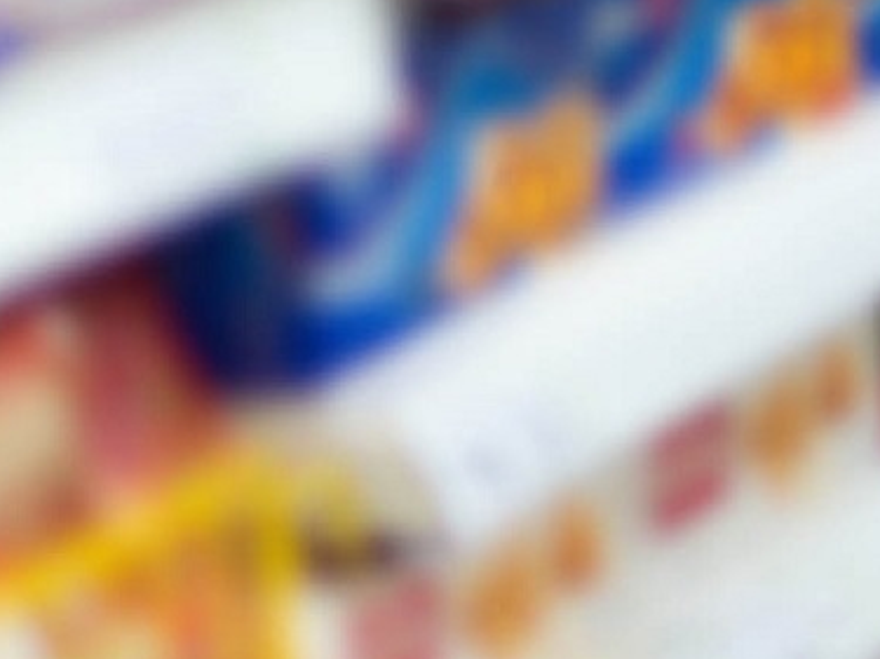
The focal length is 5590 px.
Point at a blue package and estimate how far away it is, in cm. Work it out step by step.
Location: (407, 202)
Edge pixels: (210, 364), (585, 59)
Span in the image = sqrt((585 - 210)^2 + (364 - 59)^2) = 483 px
Actual span: about 22.1 cm
Distance = focal length * actual span / span in the image = 5590 * 22.1 / 483 = 255.8 cm
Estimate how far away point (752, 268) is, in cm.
269.7
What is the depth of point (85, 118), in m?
2.277
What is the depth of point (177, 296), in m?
2.533
